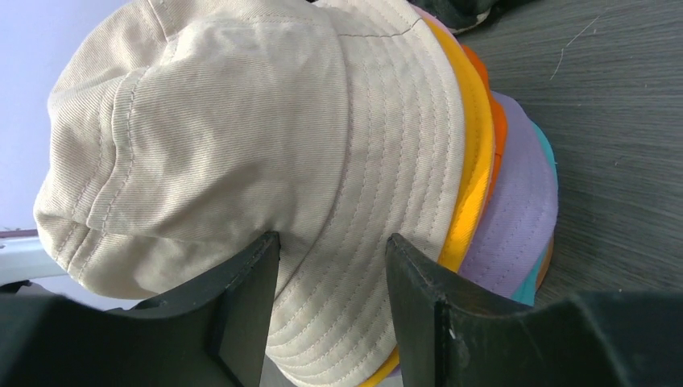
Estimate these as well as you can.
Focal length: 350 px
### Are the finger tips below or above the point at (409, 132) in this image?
below

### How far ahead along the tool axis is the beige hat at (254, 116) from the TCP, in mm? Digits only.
19

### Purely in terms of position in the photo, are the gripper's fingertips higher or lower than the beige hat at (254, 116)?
lower

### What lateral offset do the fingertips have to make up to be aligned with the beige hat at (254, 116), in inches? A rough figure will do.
left: 1

